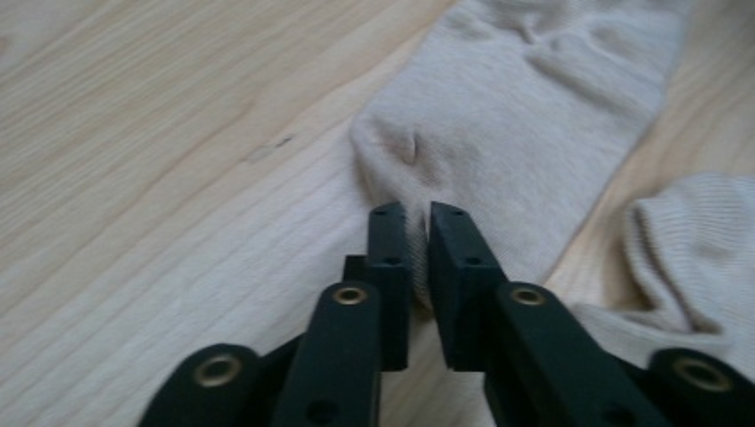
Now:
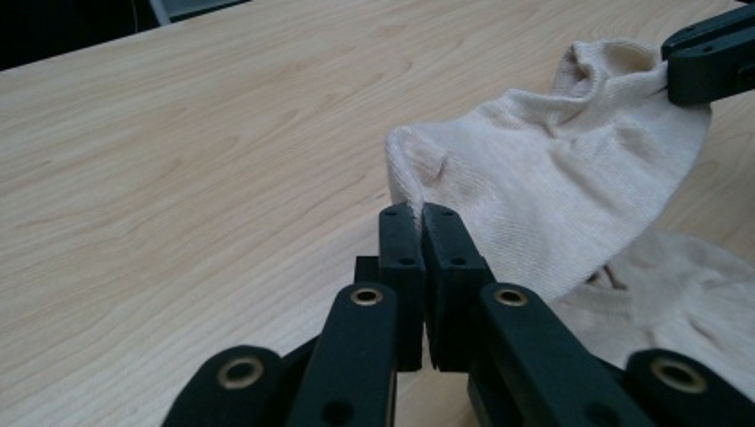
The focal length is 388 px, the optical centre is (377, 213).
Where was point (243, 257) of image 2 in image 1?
[29, 297]
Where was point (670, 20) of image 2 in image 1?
out of view
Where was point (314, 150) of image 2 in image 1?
[159, 58]
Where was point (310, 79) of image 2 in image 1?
out of view
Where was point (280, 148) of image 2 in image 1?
[96, 59]
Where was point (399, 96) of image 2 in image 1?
out of view
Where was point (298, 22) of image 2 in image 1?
out of view
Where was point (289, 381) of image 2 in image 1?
on the gripper
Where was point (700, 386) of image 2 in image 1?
on the gripper
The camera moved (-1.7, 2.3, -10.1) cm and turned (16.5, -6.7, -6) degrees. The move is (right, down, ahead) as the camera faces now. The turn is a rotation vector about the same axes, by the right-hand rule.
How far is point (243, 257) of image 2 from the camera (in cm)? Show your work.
Match in image 1: (29, 297)
Lens distortion: small
With the camera's turn undone = (29, 297) rotated by (-16.5, 6.7, 6) degrees = (65, 374)
Parallax in x = 65 - 243 = -178 px
Pixels from centre = 65 - 377 = -312 px
Depth = (focal length * move right - pixels from centre * move ahead) / parallax = (388 * (-1.7) - (-312) * (-10.1)) / (-178) = (-659.6 - 3151.2) / (-178) = -3810.8 / (-178) = 21.4 cm
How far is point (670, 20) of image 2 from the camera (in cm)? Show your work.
Match in image 1: out of view, so can't triangulate
Depth by eye: about 38.7 cm
